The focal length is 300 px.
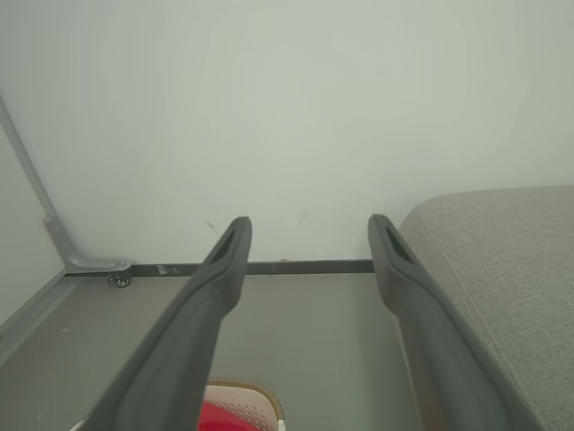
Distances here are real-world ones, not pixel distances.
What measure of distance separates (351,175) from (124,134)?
1.925 ft

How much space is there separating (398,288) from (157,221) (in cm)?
91.3

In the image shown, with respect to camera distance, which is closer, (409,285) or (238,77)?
(409,285)

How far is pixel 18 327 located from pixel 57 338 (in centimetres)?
11.0

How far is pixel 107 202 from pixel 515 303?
97.5cm

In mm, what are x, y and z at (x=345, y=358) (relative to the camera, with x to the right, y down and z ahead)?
(133, 324, 647)

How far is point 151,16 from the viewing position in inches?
25.62

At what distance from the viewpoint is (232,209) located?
2.745 ft

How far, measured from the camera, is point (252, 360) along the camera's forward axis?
669 millimetres

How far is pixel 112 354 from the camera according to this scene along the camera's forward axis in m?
0.72

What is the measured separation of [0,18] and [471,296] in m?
1.10

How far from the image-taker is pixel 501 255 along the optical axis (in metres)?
0.34

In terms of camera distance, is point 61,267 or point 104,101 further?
point 61,267

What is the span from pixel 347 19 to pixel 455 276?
0.52 m

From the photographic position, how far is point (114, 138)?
79.3 cm

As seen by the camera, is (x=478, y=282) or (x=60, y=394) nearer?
(x=478, y=282)

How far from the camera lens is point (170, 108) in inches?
28.99

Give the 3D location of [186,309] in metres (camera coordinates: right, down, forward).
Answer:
(-0.024, 0.023, 0.071)

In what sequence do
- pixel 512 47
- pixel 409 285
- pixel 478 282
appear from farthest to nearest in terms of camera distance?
pixel 512 47, pixel 478 282, pixel 409 285

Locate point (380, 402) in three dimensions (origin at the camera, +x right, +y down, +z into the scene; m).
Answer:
(0.186, 0.370, 0.553)

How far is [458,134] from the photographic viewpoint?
656 millimetres

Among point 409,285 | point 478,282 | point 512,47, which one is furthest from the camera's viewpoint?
point 512,47

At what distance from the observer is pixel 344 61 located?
0.63 meters
